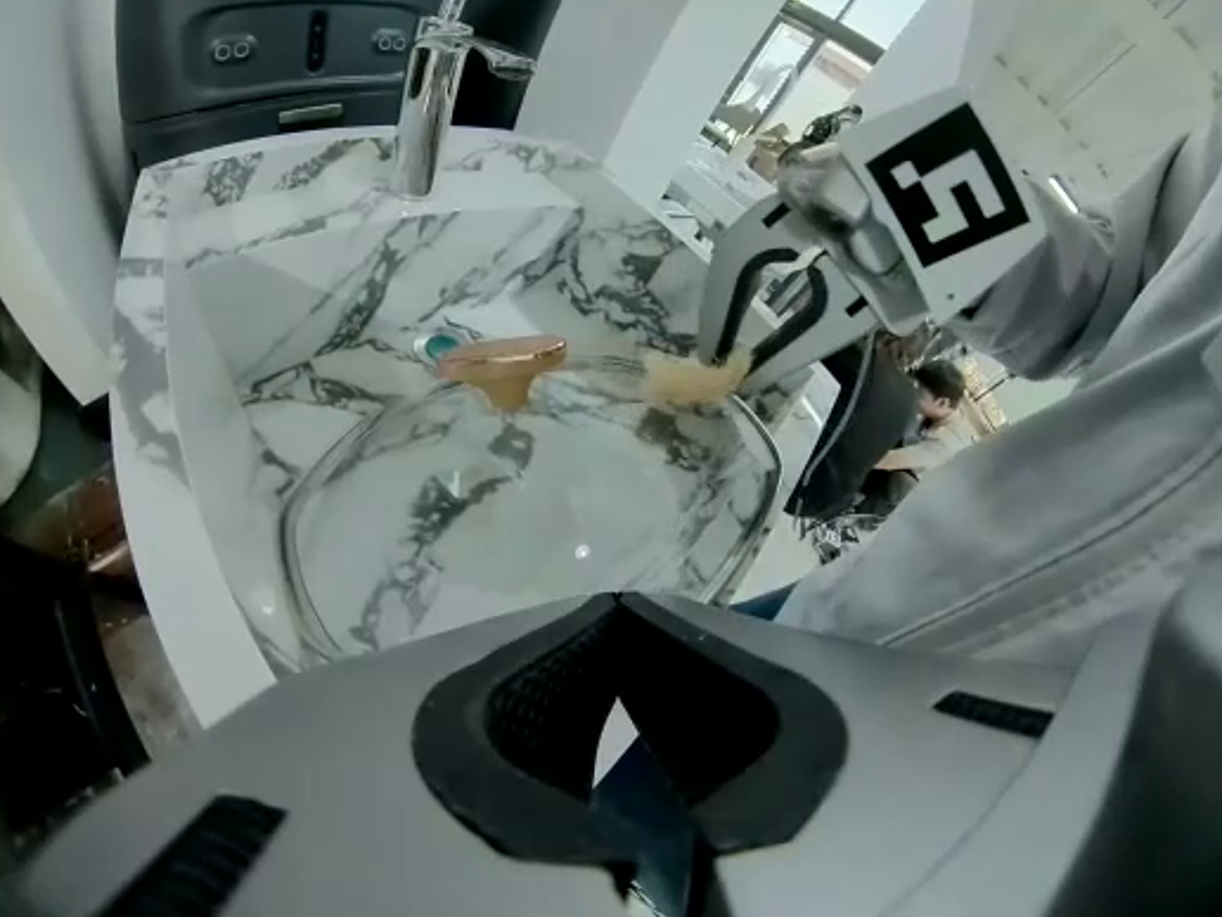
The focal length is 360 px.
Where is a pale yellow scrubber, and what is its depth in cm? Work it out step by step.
Position in the image: (685, 382)
Opposite edges: (644, 381), (744, 378)
Size in pixels = √((744 - 644)² + (381 - 378)²) = 100 px
Actual size ≈ 5.8 cm
Depth = focal length × actual size / size in pixels = 360 × 5.8 / 100 = 20.9 cm
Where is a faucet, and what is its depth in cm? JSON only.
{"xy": [415, 133], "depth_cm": 22.3}
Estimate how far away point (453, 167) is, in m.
0.311
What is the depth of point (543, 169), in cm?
39.0
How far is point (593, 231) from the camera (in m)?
0.408
